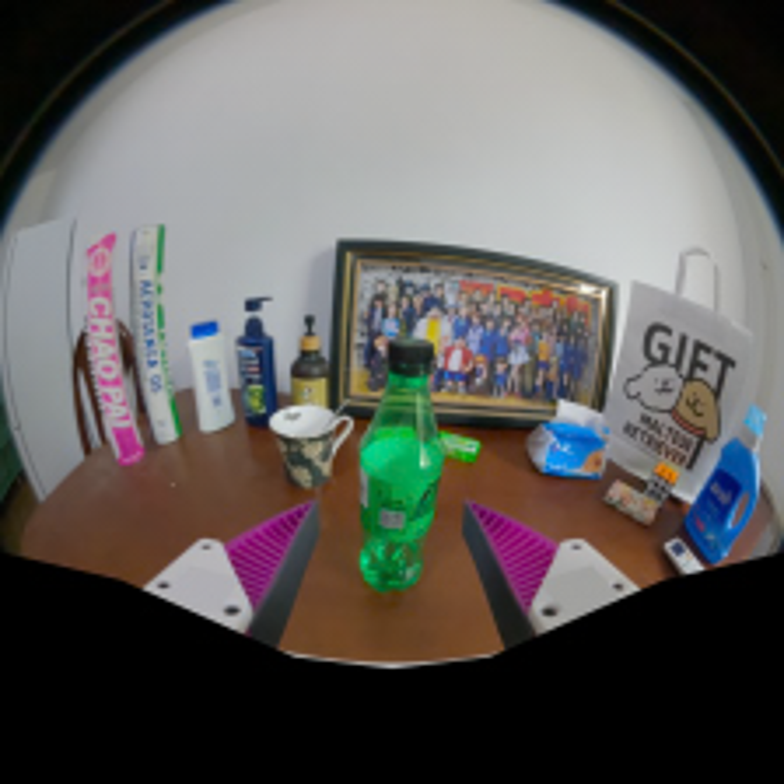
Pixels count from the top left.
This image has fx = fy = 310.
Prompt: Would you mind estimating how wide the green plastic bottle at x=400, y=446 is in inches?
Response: 2.1in or so.

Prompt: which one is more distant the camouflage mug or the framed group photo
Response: Looks like the framed group photo.

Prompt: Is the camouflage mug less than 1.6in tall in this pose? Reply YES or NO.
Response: NO

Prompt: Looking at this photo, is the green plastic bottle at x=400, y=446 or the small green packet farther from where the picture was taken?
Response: The small green packet is more distant.

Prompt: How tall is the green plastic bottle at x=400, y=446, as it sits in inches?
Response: It's 9.5in tall.

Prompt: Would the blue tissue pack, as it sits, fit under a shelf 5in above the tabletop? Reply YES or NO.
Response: YES

